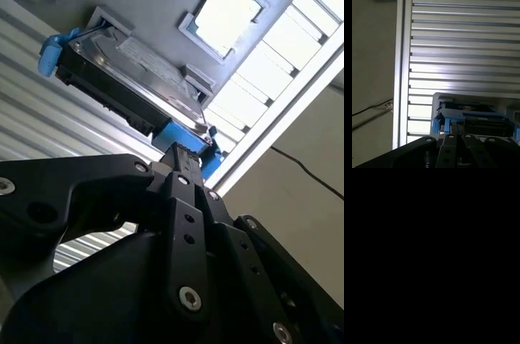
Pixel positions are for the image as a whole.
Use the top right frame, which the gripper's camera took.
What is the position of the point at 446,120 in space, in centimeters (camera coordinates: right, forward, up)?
(1.3, 17.3, -4.7)

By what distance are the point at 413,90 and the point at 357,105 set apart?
3.452 ft

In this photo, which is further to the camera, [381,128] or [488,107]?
[381,128]

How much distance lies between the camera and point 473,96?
32.9 cm

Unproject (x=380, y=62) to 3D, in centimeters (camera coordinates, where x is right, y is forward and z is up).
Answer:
(-45.5, 116.2, 17.7)

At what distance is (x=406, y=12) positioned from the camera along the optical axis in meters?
0.343

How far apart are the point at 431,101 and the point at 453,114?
0.157m

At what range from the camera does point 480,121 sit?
0.183 meters

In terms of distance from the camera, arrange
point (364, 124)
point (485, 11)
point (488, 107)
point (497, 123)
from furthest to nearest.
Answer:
point (364, 124) > point (485, 11) > point (488, 107) > point (497, 123)

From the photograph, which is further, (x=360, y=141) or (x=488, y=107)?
(x=360, y=141)

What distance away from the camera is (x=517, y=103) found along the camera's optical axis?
318 mm

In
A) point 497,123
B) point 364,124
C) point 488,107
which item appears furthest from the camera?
point 364,124

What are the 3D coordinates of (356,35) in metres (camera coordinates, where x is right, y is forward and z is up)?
(-0.658, 1.187, 0.401)

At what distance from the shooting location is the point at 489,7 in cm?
32.2

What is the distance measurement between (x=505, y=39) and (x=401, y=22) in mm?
257

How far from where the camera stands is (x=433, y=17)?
336mm

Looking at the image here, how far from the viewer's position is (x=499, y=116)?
0.683 ft

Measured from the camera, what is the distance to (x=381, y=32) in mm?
1158

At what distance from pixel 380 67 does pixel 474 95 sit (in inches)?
39.75

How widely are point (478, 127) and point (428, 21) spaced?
0.275m

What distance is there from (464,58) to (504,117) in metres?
0.175

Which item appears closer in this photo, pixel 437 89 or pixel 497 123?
pixel 497 123

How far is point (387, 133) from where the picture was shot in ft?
3.839
